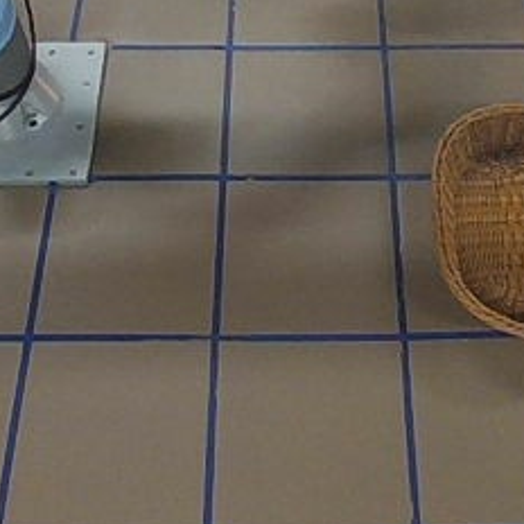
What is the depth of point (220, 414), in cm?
101.6
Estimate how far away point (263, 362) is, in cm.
105.0
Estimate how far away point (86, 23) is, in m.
1.322
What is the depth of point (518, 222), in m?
1.123
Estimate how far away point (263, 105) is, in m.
1.247
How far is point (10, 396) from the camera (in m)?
1.027
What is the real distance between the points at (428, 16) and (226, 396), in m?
0.687
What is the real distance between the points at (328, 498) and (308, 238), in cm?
34.1
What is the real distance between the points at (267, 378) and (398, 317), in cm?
18.5
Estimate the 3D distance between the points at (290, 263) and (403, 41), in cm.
42.3
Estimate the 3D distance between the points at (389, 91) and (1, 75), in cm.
55.1
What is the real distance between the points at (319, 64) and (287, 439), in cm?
57.9
